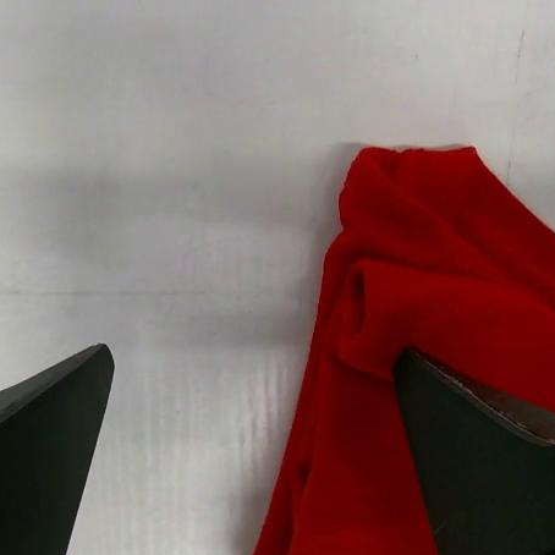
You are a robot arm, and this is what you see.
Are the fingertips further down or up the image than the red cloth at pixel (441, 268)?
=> down
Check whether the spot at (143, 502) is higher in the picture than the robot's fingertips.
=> no
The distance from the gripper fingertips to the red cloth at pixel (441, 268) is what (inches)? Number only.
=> 2.9
